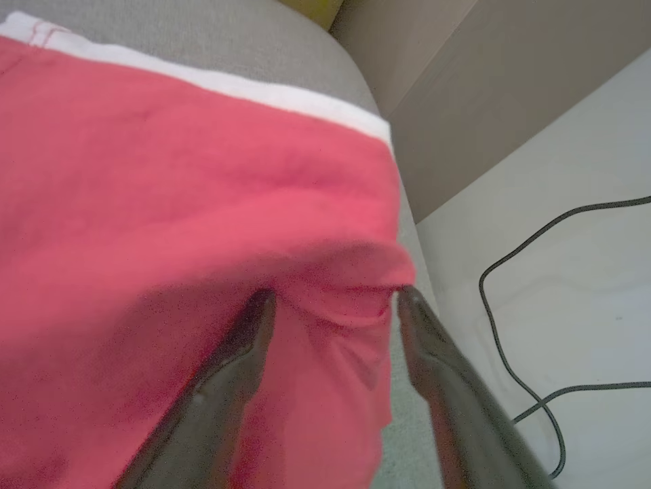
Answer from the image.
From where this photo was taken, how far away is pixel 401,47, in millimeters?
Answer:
342 mm
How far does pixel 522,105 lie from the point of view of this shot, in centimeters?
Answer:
39.6 cm
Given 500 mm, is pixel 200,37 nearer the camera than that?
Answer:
Yep
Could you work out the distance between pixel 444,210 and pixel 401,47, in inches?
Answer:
11.2 in
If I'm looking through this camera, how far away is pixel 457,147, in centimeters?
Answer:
43.6 cm
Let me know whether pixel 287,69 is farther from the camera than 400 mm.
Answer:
Nope
